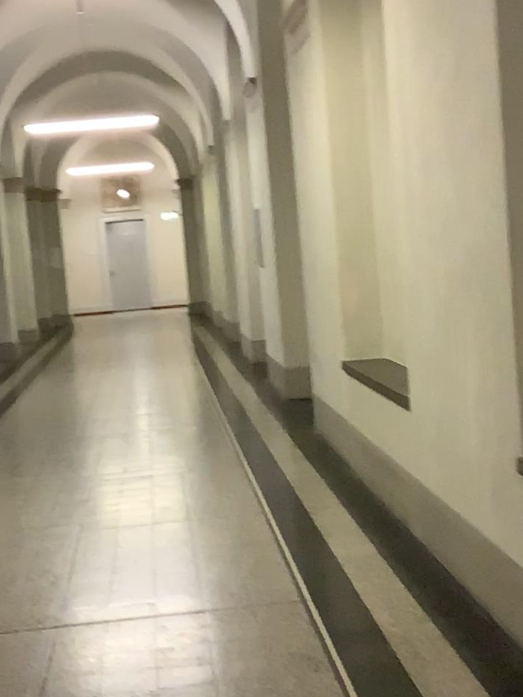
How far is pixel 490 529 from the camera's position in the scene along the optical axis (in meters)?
4.42

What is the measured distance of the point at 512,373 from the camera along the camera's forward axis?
3.98 meters

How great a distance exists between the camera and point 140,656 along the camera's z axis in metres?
4.31

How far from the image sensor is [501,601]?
440 cm

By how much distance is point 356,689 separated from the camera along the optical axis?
153 inches
